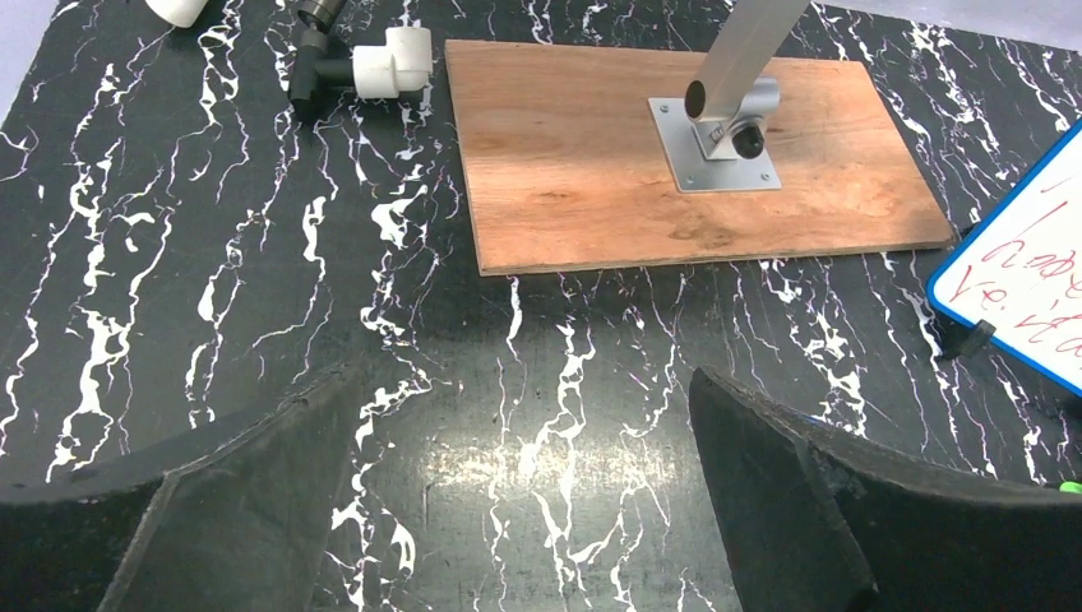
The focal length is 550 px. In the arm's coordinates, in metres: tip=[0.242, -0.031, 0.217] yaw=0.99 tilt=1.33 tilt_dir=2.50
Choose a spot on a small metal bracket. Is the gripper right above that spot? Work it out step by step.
Small metal bracket: at (704, 175)
Spot straight below the gripper: (450, 485)
Gap right in the image ≈ 0.193 m
Gap up in the image ≈ 0.252 m
Image right, in the arm's axes = (cos(yaw), sin(yaw)) = (cos(0.99), sin(0.99)) = (0.549, 0.836)
Image up, in the arm's axes = (-sin(yaw), cos(yaw)) = (-0.836, 0.549)
Move = gap right × image right + gap up × image up = 0.193 × (0.549, 0.836) + 0.252 × (-0.836, 0.549) = (-0.105, 0.300) m
New position = tip + move = (0.242, -0.031) + (-0.105, 0.300) = (0.137, 0.269) m
Length of the move = √((-0.105)² + 0.300²) = 0.318 m
Lined up (within 0.02 m)? 0.318 ≥ 0.02, so no
